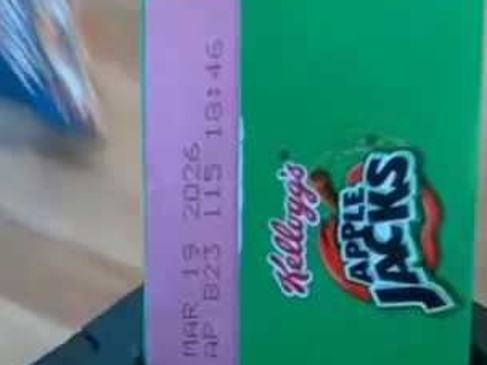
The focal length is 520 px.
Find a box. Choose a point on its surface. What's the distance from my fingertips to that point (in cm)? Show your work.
Where the fingertips would meet: pixel (290, 284), depth ≈ 10.9 cm
Box: pixel (314, 44), depth ≈ 6.3 cm
Ahead = object depth − fingertip depth = 6.3 − 10.9 = -4.6 cm
Right of the fingertips ≈ -0.2 cm
Down from the fingertips ≈ -3.7 cm
Total distance = √(ahead² + right² + down²) = √((-4.6)² + (-0.2)² + (-3.7)²) = 5.9 cm
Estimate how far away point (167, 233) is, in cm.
6.6
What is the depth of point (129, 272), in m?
0.267
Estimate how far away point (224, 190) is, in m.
0.065
